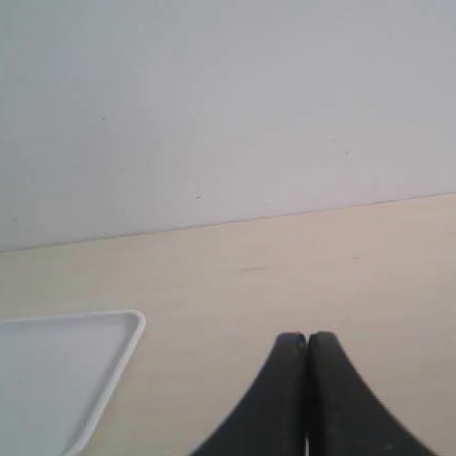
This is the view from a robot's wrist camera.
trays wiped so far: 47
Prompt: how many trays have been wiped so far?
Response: 47 trays have been wiped so far.

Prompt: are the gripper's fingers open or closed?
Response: closed, or very nearly

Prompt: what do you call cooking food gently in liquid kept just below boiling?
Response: simmering

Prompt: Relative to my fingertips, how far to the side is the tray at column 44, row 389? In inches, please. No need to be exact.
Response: Left 9in.

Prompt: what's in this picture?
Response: a pale wooden surface with part of a white tray on the left, a plain light wall behind it, and dark gripper fingers at the bottom.

